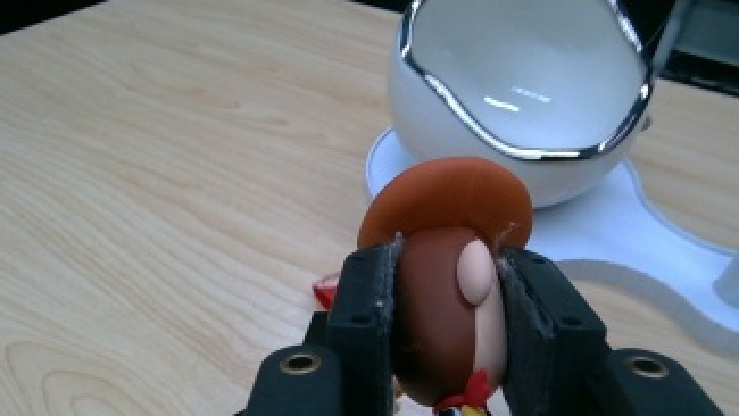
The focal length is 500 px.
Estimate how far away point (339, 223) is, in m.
0.29
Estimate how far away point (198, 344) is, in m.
0.23
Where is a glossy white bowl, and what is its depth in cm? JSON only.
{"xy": [519, 76], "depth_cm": 30.3}
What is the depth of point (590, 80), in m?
0.28
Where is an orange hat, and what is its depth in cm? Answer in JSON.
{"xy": [455, 192], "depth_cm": 9.8}
